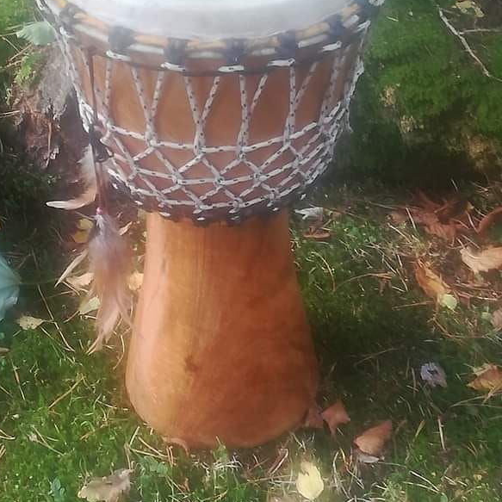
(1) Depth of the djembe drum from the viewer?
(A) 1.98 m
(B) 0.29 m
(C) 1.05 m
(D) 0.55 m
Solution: (C)
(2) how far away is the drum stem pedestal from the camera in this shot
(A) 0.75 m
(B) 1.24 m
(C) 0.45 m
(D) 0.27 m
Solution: (B)
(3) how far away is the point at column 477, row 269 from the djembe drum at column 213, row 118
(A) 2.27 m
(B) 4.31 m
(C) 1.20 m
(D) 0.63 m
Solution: (D)
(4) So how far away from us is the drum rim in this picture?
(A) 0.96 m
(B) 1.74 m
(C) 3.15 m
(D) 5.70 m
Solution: (A)
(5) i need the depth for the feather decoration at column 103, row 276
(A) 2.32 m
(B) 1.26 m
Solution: (B)
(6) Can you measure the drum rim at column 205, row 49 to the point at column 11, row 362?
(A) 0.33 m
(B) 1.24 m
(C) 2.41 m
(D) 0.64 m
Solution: (D)
